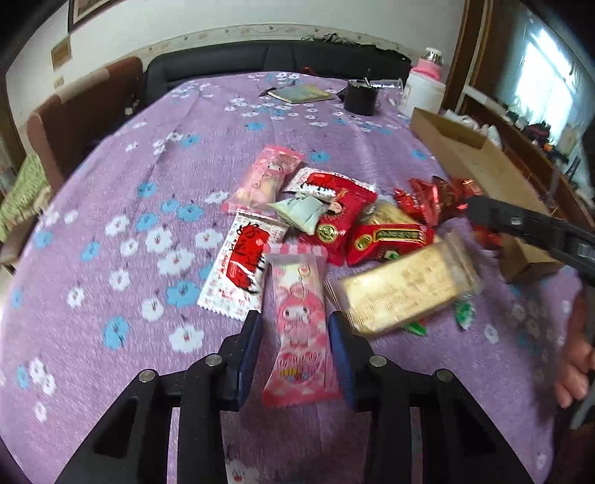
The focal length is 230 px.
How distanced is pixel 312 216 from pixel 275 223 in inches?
1.01

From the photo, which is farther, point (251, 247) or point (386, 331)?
point (251, 247)

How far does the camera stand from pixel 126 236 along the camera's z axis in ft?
0.496

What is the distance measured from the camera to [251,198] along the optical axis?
0.166 metres

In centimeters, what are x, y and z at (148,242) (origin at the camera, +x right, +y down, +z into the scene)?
(-11.2, -1.0, 15.0)

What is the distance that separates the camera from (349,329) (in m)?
0.099

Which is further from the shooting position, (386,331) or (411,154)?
(411,154)

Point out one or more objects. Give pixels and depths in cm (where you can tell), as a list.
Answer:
- pink packet (299,328): 11.2 cm
- cracker pack (405,289): 11.4 cm
- bench (87,115)
- white-and-red packet (242,266): 13.5 cm

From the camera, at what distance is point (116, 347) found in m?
0.103

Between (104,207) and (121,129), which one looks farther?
(121,129)

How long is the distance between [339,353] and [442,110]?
61.8 centimetres

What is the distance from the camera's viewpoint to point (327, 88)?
0.410 metres

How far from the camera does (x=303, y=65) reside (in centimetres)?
98.7

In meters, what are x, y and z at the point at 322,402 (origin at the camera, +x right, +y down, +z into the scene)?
(0.015, 0.076, 0.102)

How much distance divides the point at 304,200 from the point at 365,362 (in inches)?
4.52

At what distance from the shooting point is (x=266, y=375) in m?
0.109

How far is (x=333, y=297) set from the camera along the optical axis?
128 millimetres

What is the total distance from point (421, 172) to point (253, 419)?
28.9 cm
